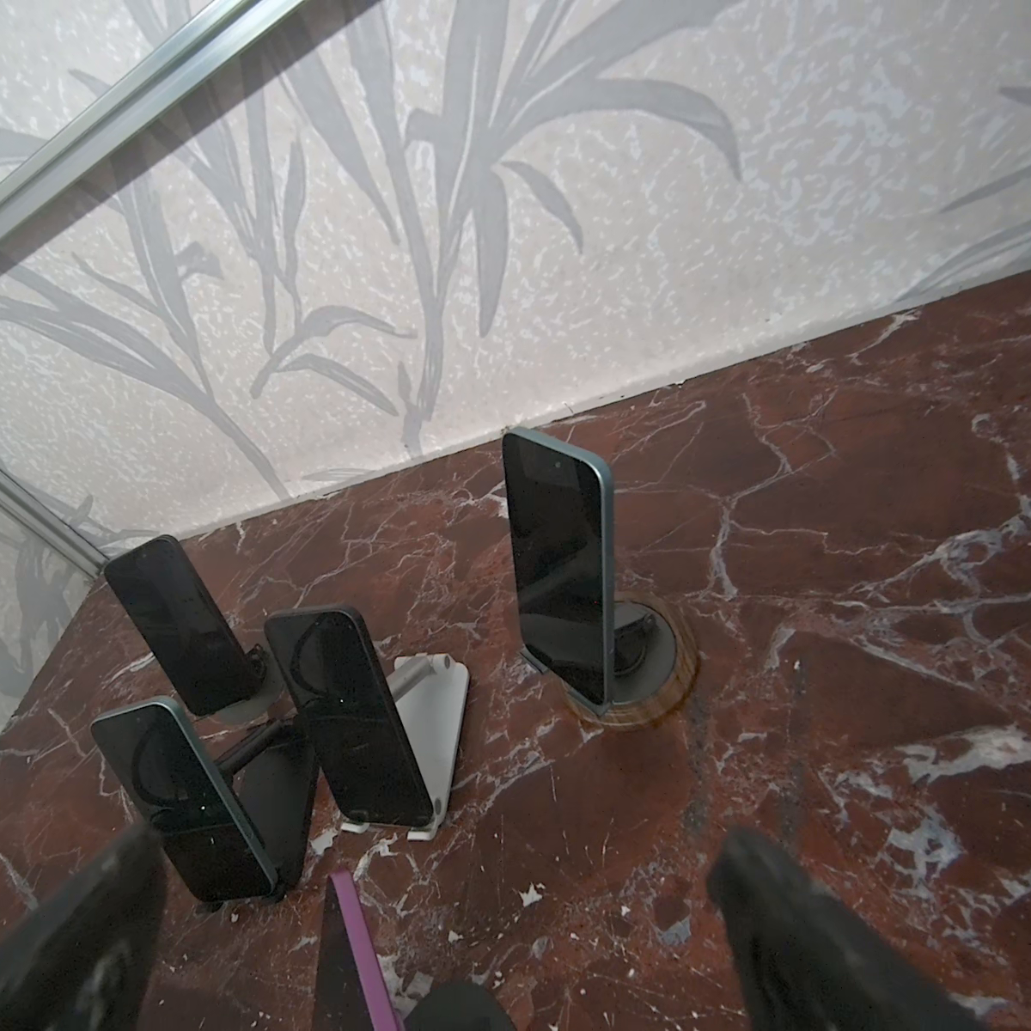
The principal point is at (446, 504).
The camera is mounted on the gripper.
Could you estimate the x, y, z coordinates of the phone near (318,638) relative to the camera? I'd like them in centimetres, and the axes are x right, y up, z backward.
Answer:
(-6.6, -6.5, -33.8)
